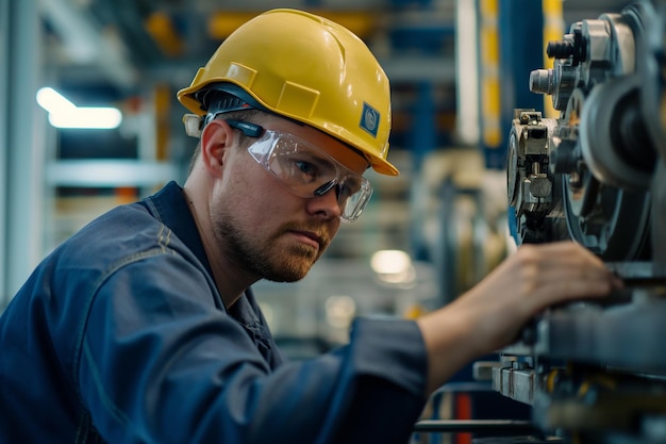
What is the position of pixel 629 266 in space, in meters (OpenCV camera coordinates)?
(0.39, 0.06, 1.05)

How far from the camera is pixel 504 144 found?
4.61m

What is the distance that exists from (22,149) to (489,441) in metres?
3.78

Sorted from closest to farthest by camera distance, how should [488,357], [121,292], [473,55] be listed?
[121,292] < [488,357] < [473,55]

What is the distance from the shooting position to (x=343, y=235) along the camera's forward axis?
11094 mm

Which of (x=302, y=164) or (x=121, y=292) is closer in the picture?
(x=121, y=292)

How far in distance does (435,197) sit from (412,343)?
7.07 meters

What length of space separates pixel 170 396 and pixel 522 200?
0.75 m

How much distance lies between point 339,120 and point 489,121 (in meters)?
3.08

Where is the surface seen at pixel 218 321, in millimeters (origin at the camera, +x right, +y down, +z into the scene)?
(-169, 146, 1193)

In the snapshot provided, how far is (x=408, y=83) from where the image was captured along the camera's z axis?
924cm

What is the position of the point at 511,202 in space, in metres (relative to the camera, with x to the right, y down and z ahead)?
(0.35, -0.04, 1.58)

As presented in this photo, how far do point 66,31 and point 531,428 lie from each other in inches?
232

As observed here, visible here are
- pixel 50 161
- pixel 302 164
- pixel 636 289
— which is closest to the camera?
pixel 636 289

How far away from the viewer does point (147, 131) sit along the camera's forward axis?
28.0 feet

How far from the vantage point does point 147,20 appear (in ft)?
24.4

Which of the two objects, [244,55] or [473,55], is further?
[473,55]

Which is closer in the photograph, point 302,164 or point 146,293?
point 146,293

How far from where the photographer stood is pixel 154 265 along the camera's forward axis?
1.27 metres

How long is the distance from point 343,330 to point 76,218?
3.50 meters

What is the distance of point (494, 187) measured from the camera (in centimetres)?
469

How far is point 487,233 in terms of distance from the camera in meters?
5.23

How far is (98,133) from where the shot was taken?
11.2m
